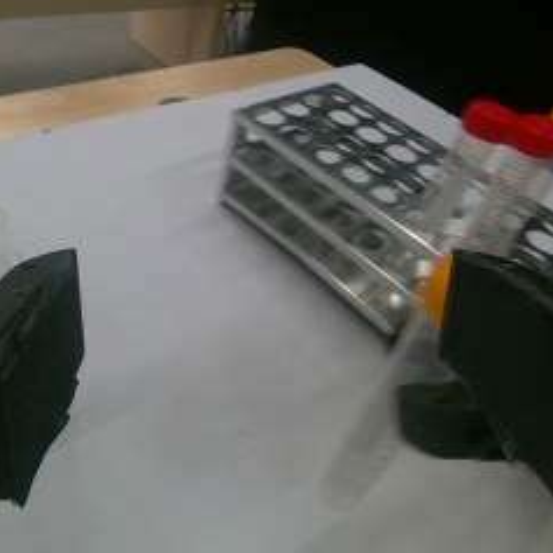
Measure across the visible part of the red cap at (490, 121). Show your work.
Physical size ≈ 1.9 cm
Endpoints: (466, 112), (509, 129)
Apparent size = sqrt((509 - 466)^2 + (129 - 112)^2) = 46 px
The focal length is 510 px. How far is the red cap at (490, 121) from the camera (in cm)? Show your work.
Distance from the camera = focal length * physical size / apparent size = 510 * 1.9 / 46 = 21.1 cm
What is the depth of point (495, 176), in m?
0.24
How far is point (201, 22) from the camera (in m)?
1.71
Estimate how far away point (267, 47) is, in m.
1.48
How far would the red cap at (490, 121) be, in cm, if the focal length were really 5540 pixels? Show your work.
Distance from the camera = focal length * physical size / apparent size = 5540 * 1.9 / 46 = 228.8 cm
